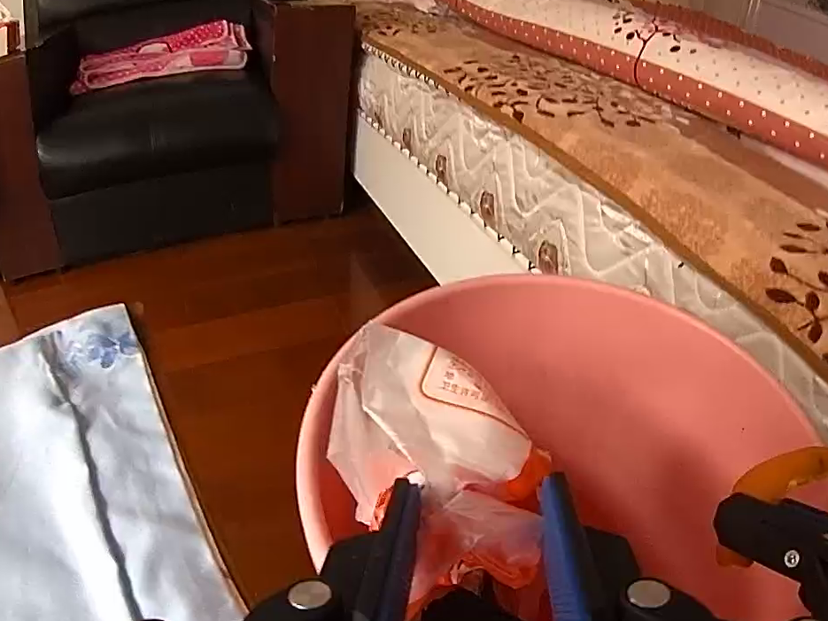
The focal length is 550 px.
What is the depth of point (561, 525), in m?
0.098
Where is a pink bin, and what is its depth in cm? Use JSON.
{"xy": [638, 398], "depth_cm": 30.4}
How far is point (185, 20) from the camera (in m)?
1.129
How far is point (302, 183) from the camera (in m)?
1.202
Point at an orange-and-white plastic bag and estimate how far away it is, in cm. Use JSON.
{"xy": [416, 414], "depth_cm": 13.0}
